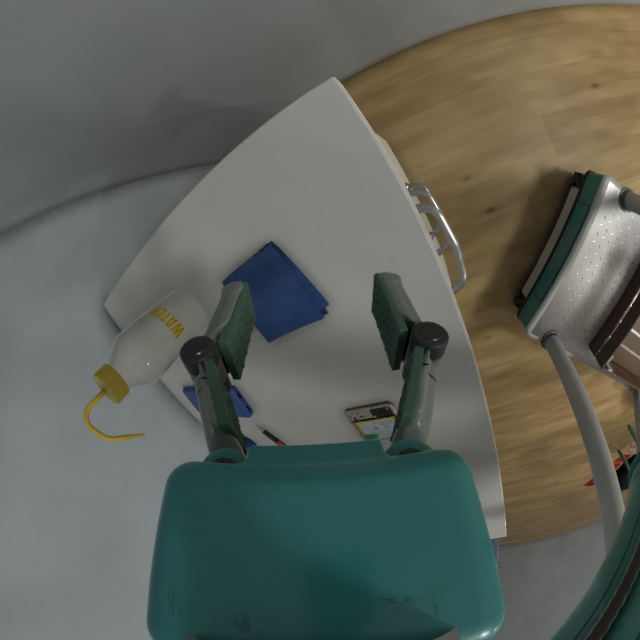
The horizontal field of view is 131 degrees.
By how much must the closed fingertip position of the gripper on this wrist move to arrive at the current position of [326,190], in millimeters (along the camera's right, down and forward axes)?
(9, -107, 90)

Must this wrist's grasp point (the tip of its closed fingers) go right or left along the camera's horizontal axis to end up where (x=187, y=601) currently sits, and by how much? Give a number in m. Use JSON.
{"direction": "left", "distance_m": 0.020}

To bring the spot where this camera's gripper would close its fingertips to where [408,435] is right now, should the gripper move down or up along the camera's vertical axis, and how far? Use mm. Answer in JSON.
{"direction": "down", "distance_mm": 40}

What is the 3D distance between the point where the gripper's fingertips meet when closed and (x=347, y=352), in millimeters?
189

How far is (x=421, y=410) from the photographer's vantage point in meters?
0.076

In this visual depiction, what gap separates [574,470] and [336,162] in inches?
101.45

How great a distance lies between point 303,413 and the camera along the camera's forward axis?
0.409 metres

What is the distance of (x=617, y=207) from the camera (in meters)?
0.416

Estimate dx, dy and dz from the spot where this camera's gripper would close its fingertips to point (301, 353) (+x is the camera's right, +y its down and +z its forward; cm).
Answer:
(-1.9, 4.6, 20.4)

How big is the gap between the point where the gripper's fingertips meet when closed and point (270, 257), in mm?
151

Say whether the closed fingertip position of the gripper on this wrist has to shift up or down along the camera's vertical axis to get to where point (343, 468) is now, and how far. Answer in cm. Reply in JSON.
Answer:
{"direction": "down", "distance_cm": 3.6}

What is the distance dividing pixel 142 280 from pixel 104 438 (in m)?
0.243

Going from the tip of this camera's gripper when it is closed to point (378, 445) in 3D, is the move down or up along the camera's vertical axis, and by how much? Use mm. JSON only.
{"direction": "down", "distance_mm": 35}

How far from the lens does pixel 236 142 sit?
78.6 centimetres

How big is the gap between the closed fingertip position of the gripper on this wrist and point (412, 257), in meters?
0.141

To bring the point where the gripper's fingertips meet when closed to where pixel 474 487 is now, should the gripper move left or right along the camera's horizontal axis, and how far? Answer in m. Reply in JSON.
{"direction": "right", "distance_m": 0.036}

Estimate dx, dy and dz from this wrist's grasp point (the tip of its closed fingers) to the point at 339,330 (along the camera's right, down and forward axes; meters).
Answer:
(0.025, 0.017, 0.168)

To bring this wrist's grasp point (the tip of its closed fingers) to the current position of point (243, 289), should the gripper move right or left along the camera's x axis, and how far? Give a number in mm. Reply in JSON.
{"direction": "left", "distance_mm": 33}

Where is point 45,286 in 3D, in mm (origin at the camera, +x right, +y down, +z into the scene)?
(-513, -63, 344)

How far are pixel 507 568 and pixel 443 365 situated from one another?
4.521m
